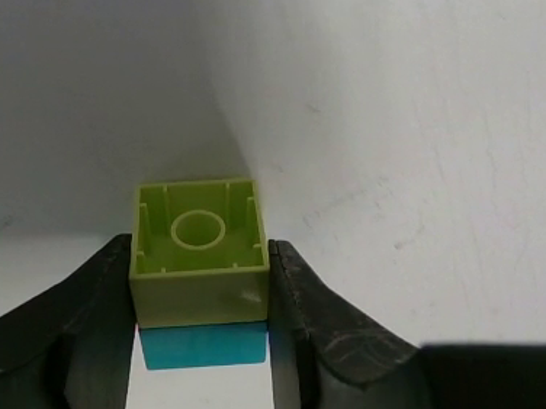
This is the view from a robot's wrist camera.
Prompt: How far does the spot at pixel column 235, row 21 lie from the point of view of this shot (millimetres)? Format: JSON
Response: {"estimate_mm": 122}

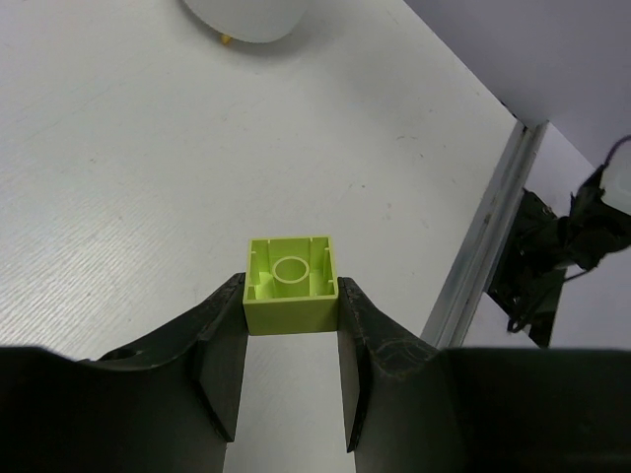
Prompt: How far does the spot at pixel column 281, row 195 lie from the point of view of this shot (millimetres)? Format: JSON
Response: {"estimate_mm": 385}

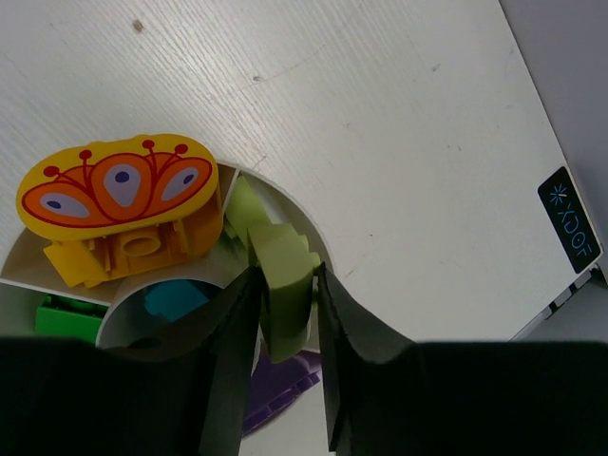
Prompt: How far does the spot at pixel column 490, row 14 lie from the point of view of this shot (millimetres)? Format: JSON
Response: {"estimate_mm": 270}

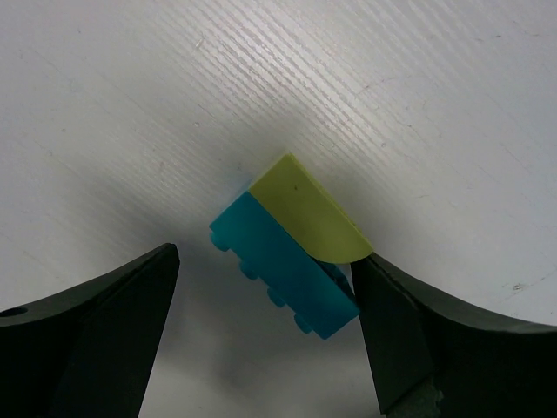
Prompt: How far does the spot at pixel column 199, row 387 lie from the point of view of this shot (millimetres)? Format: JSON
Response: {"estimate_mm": 173}

